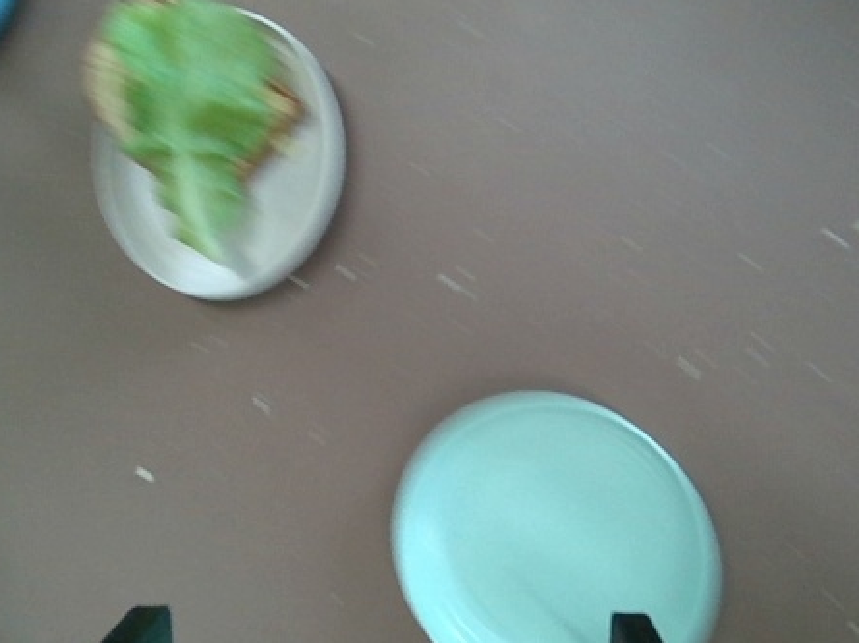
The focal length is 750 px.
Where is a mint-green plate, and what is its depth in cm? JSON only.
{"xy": [547, 518], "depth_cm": 48.0}
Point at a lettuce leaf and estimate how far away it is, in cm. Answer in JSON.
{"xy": [199, 62], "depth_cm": 49.9}
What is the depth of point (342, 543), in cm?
53.8
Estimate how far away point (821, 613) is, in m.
0.432
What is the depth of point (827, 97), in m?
0.415
